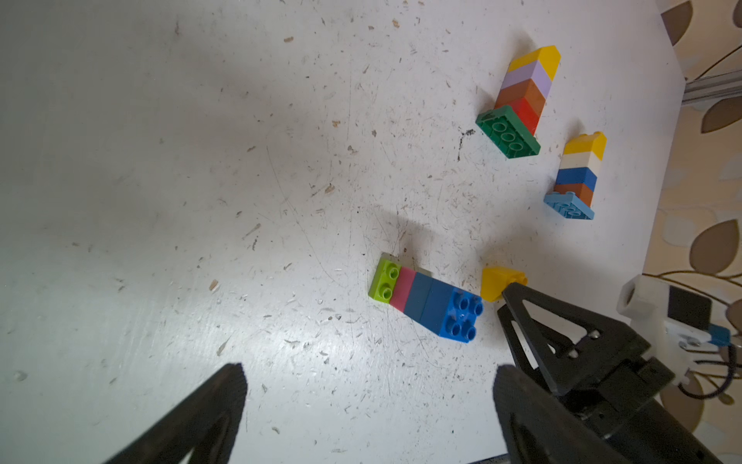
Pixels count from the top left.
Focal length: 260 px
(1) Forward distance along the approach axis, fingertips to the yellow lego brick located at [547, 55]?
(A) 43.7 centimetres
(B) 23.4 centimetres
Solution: B
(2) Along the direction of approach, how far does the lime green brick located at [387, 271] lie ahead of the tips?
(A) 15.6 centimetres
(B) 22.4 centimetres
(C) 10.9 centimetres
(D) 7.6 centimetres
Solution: C
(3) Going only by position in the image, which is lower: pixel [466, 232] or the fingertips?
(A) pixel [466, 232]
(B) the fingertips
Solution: B
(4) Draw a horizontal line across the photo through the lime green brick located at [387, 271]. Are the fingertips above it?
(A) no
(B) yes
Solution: A
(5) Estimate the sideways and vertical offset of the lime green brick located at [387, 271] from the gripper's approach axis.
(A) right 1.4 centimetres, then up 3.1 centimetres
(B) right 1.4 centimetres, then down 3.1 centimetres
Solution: B
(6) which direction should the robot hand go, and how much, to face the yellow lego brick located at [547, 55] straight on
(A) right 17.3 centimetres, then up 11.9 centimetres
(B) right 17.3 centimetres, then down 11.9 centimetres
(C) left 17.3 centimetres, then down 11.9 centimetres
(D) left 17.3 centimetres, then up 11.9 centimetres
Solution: A
